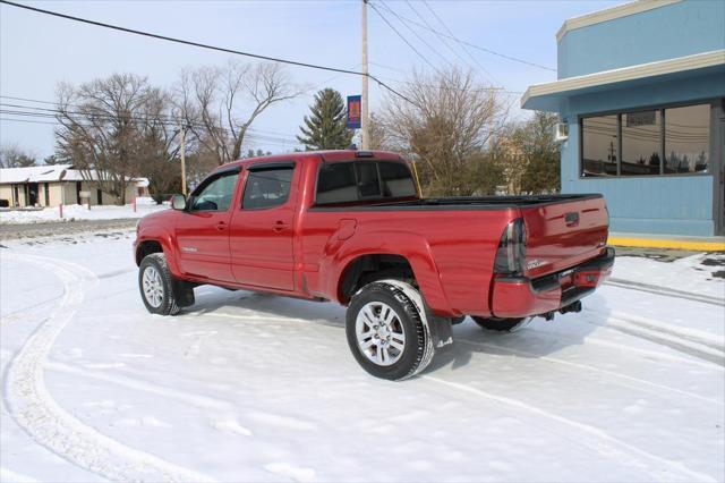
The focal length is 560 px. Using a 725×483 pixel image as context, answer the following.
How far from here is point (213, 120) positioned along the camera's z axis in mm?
61125

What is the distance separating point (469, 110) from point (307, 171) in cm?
2279

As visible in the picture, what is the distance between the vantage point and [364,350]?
14.8 feet

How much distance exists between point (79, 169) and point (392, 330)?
61274 millimetres

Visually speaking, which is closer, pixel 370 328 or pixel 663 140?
pixel 370 328

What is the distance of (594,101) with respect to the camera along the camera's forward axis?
1324cm

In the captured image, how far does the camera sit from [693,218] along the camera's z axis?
12.1m

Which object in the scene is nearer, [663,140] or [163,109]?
[663,140]

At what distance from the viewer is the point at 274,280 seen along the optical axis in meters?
5.34

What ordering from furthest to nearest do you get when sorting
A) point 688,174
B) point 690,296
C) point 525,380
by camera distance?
point 688,174 > point 690,296 > point 525,380

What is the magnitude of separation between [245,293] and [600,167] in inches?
373

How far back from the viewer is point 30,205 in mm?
65438

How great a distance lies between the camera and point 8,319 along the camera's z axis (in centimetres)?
682

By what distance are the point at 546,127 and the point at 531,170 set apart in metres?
3.97

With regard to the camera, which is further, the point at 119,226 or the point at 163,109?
the point at 163,109

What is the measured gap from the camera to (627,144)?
1286 cm

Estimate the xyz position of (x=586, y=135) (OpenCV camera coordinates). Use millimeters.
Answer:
(5478, -2593, 13664)

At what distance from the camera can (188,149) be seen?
66.8m

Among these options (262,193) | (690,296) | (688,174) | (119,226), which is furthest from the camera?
(119,226)

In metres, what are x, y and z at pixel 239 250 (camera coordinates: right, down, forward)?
(-1.25, 0.09, 5.67)

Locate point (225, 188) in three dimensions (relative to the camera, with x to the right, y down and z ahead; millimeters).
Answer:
(-1486, -573, 6074)

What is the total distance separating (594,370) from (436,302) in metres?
1.65

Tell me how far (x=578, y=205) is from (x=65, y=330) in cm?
551
